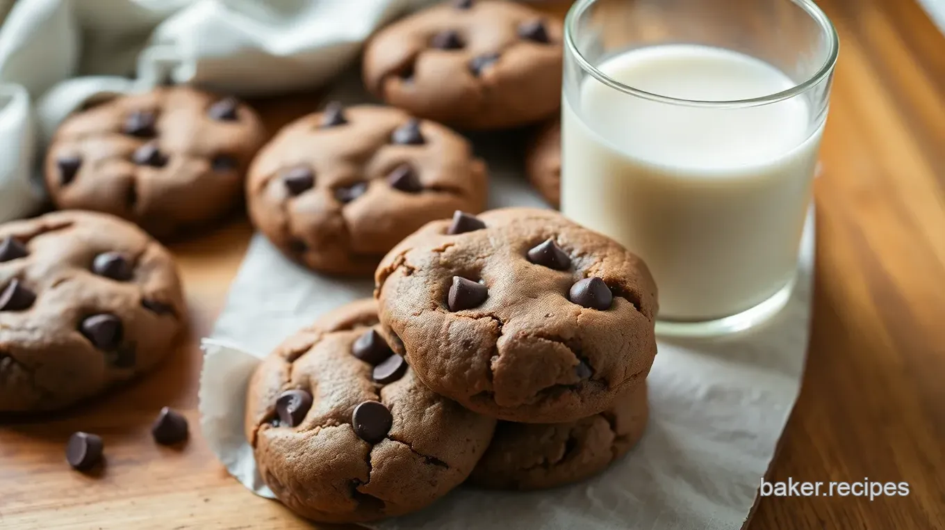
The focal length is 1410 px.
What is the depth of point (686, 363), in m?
0.407
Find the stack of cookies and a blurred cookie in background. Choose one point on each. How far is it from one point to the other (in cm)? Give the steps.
Stack of cookies: pixel (461, 370), depth ≈ 33.7 cm
Blurred cookie in background: pixel (358, 185), depth ≈ 43.6 cm
Difference across the image ≈ 6.0 cm
Depth difference = 43.6 − 33.7 = 9.9 cm
Straight-line distance = √(difference across the image² + depth difference²) = √(6.0² + 9.9²) = 11.6 cm
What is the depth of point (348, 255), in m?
0.431
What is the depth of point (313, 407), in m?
0.363
